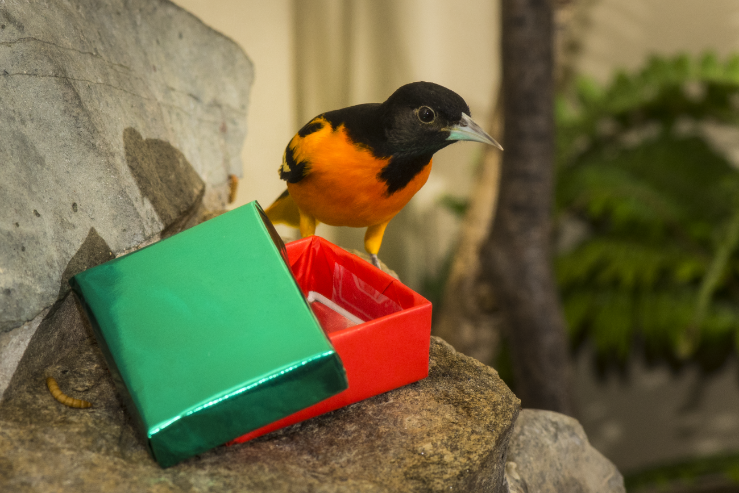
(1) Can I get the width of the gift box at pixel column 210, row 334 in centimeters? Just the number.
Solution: 8.2
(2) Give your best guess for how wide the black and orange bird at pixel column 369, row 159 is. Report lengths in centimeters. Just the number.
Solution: 4.2
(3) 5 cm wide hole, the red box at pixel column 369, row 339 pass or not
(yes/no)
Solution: no
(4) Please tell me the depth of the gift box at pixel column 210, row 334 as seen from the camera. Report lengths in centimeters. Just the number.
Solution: 28.4
